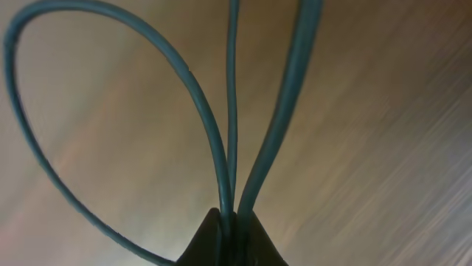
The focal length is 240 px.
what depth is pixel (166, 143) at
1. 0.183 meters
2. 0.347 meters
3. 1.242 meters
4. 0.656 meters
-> 2. 0.347 meters
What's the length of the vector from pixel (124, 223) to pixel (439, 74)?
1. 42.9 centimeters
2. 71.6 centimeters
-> 1. 42.9 centimeters
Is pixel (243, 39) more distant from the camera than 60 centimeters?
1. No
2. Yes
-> 1. No
